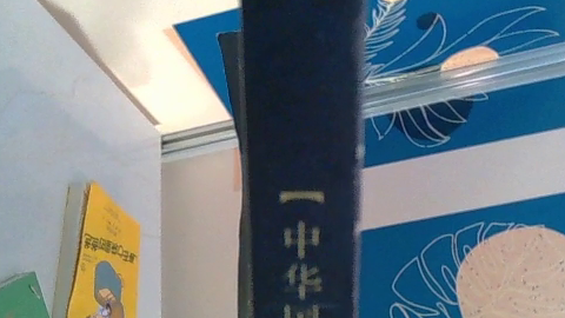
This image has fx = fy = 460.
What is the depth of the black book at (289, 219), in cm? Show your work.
Actual size ≈ 1.1 cm
Endpoints: (250, 218), (357, 221)
Size in the image = √((357 − 250)² + (221 − 218)²) = 107 px
Distance from the camera = focal length × actual size ÷ size in the image = 460 × 1.1 ÷ 107 = 4.7 cm
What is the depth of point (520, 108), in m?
0.800
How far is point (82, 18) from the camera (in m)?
0.602
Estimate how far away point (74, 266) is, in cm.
49.7
